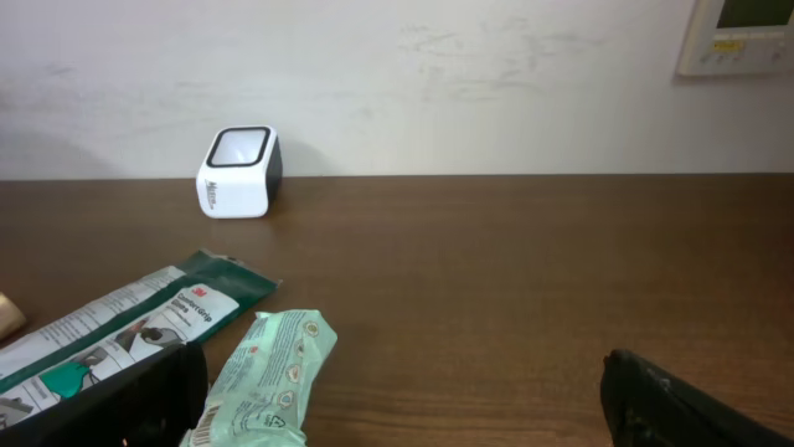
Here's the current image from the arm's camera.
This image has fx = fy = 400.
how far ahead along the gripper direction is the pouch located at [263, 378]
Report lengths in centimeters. 12.2 centimeters
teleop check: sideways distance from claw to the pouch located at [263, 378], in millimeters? 85 millimeters to the left
